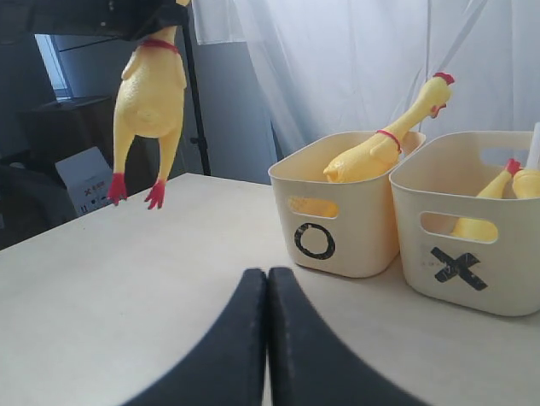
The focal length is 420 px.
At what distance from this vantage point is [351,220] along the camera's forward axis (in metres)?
0.527

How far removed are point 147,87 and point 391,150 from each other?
368 millimetres

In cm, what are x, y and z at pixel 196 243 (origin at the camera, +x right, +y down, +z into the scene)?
(-13.0, 7.1, 74.8)

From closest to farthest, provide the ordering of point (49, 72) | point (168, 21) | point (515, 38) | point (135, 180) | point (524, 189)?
1. point (168, 21)
2. point (524, 189)
3. point (515, 38)
4. point (135, 180)
5. point (49, 72)

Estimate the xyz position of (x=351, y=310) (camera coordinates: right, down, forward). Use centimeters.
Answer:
(9.7, 12.9, 51.3)

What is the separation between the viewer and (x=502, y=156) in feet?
2.035

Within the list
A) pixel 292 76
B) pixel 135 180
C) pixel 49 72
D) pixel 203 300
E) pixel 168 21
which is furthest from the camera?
pixel 49 72

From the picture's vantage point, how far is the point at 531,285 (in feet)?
1.433

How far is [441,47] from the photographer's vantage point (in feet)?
2.439

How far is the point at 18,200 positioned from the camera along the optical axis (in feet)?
6.488

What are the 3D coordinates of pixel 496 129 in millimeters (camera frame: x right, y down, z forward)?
(399, -129, 743)

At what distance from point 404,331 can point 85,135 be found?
6.259 feet

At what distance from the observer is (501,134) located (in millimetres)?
600

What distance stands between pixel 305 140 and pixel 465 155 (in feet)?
1.894

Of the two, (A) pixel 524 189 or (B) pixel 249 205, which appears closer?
(A) pixel 524 189

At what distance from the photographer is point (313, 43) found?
967mm

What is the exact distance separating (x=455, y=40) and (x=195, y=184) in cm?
65.2

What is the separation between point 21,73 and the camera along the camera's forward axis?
85.18 inches

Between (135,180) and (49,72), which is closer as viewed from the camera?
(135,180)

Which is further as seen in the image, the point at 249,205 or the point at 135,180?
the point at 135,180

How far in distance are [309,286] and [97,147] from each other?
1.725 metres

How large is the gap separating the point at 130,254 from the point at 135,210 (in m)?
0.225

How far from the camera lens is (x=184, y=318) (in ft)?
1.811
